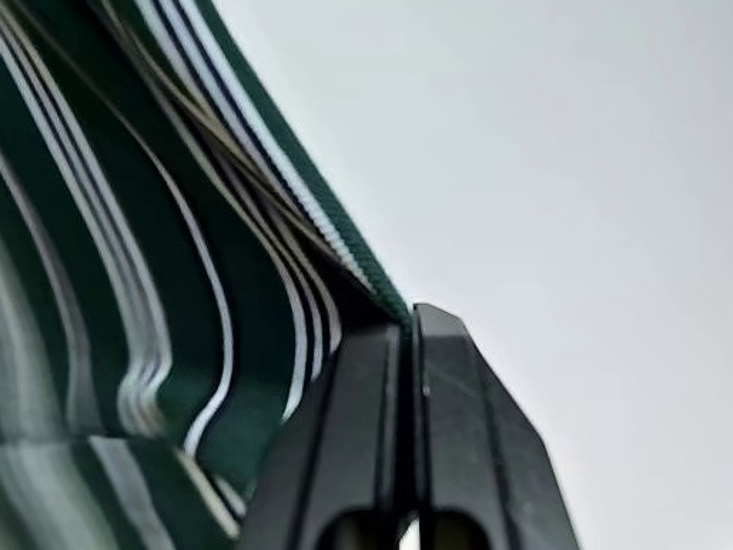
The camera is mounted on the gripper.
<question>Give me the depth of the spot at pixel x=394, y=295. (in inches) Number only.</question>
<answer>3.5</answer>
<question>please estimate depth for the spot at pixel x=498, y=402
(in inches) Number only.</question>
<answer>2.5</answer>
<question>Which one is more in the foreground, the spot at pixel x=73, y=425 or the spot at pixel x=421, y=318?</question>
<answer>spot at pixel x=421, y=318</answer>
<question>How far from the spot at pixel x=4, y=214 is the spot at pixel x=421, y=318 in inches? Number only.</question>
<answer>6.1</answer>
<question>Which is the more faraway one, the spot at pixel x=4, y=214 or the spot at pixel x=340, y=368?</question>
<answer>spot at pixel x=4, y=214</answer>
